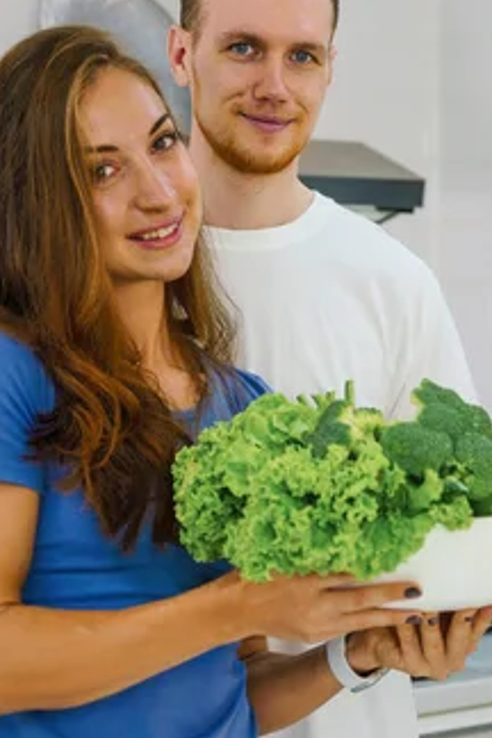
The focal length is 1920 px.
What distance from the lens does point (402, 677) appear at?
2150mm

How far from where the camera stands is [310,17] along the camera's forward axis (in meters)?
2.03

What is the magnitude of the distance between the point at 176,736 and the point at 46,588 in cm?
17

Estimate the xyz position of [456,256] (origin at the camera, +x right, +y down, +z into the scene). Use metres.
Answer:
(0.43, -0.23, 3.93)

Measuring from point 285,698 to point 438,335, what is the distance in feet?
1.63

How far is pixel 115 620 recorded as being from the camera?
5.02 ft

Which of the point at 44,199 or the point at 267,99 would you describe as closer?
the point at 44,199

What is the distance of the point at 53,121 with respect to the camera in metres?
1.63

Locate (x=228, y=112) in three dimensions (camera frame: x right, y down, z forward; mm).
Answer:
(-18, -271, 2029)

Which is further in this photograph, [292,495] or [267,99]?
[267,99]

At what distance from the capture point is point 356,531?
4.75 ft

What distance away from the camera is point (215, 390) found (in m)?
1.79

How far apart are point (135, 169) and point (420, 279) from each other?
1.87 ft

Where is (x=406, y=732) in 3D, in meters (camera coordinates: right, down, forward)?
(0.18, 0.40, 2.13)

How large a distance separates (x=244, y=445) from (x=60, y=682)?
0.24 m

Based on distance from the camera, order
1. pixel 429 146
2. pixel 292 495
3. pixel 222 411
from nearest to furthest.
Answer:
pixel 292 495, pixel 222 411, pixel 429 146

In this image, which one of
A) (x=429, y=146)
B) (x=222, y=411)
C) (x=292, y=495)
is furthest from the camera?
(x=429, y=146)

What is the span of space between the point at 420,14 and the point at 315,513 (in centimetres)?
264

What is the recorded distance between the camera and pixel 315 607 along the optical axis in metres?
1.52

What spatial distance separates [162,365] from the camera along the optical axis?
178 centimetres

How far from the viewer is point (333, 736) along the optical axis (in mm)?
2088

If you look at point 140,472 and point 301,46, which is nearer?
point 140,472

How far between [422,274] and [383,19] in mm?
1815
